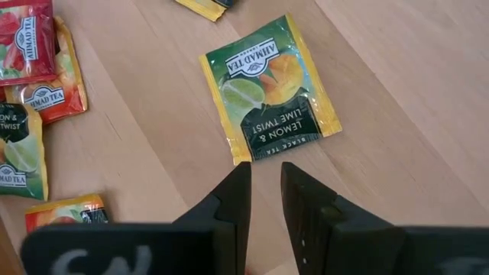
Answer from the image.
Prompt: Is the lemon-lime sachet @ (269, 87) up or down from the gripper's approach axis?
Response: Up.

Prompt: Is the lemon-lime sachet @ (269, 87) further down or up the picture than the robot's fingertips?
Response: Up.

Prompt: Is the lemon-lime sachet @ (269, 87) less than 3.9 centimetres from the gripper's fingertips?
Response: No.

